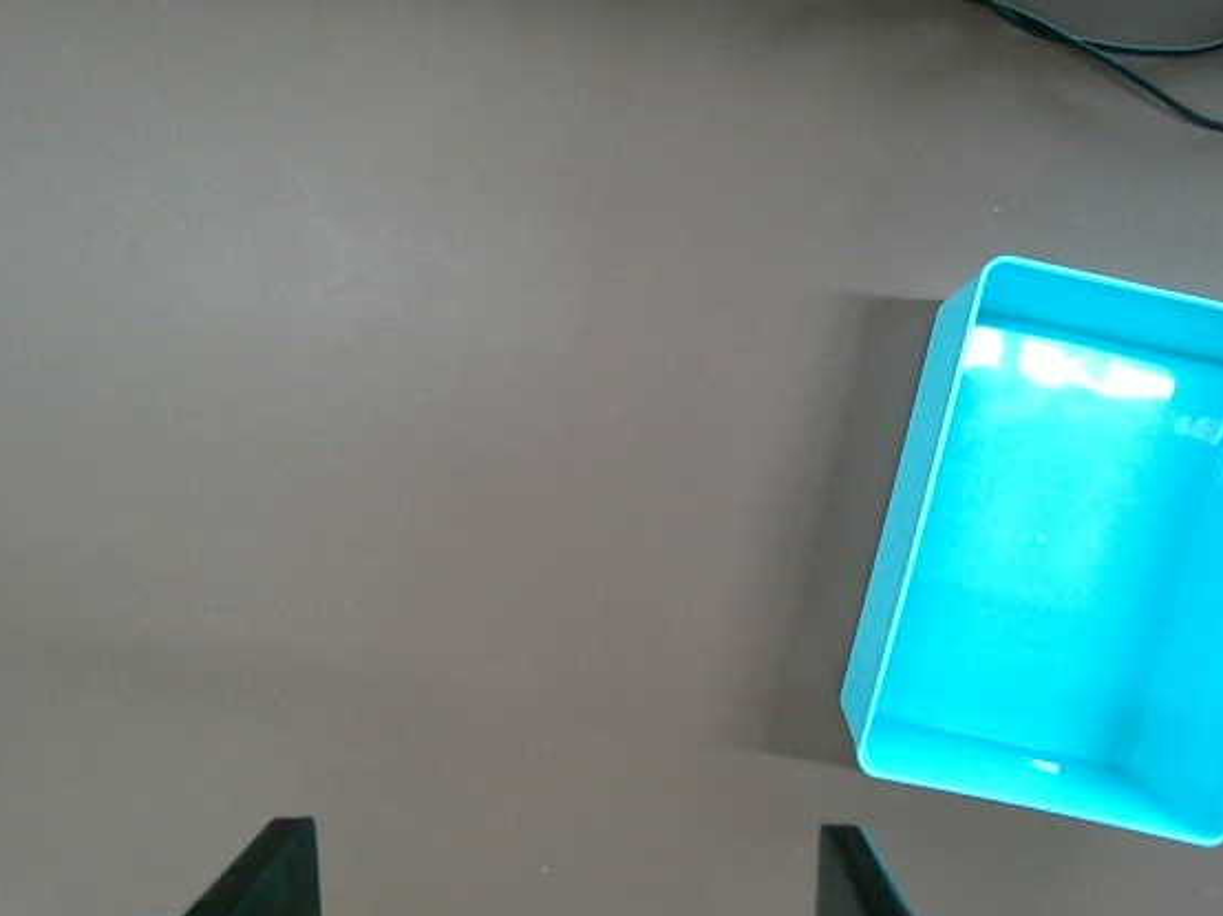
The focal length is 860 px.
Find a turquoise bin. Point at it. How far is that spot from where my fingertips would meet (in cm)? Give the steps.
Where the fingertips would meet: pixel (576, 844), depth ≈ 16.4 cm
Turquoise bin: pixel (1104, 530), depth ≈ 60.4 cm
Forward = object depth - fingertip depth = 60.4 - 16.4 = 44.0 cm
Right of the fingertips ≈ 34.7 cm
Down from the fingertips ≈ -6.1 cm
Total distance = √(forward² + right² + down²) = √(44.0² + 34.7² + (-6.1)²) = 56.4 cm
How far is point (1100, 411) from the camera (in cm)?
59.4
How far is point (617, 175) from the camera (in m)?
0.587
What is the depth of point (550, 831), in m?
0.646
